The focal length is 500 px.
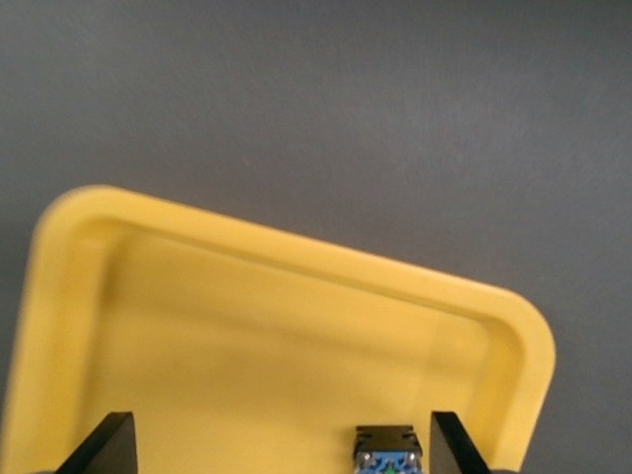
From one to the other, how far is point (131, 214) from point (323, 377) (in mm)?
134

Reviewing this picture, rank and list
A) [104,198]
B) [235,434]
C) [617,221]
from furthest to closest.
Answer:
[235,434]
[617,221]
[104,198]

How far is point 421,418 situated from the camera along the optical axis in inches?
10.94

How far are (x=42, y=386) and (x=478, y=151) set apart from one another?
0.260m

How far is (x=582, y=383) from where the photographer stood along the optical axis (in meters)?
0.272

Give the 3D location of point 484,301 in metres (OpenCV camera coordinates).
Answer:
(0.081, 0.031, 0.243)

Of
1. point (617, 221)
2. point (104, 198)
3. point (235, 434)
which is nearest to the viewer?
point (104, 198)

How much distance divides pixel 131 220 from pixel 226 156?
2.37 inches

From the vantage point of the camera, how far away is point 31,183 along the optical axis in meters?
0.276

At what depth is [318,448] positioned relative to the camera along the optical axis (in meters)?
0.282

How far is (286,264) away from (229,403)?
87 millimetres

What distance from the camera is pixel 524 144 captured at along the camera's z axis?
0.856ft

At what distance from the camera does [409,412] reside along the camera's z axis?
27.8cm

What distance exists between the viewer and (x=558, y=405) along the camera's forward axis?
0.900ft

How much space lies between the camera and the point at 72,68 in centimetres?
26.8

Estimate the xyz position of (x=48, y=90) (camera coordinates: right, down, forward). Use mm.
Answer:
(-145, -79, 270)

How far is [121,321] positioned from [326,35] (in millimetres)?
190

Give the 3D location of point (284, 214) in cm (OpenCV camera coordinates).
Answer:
(-1.7, -1.2, 27.1)

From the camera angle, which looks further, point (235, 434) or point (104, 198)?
point (235, 434)

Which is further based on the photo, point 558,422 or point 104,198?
point 558,422

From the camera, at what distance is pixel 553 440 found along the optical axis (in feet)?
0.907

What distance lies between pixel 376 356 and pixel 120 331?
145mm
